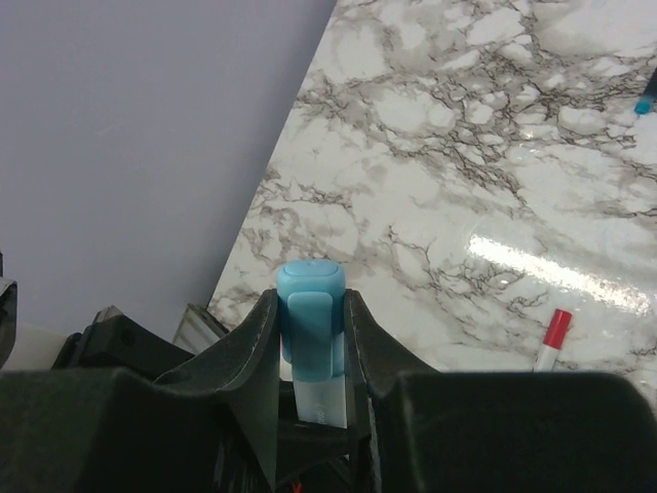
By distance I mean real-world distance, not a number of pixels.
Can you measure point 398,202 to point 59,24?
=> 39.9 cm
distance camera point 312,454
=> 18.7 cm
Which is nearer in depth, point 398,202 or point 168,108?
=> point 398,202
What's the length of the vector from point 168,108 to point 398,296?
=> 37.3 cm
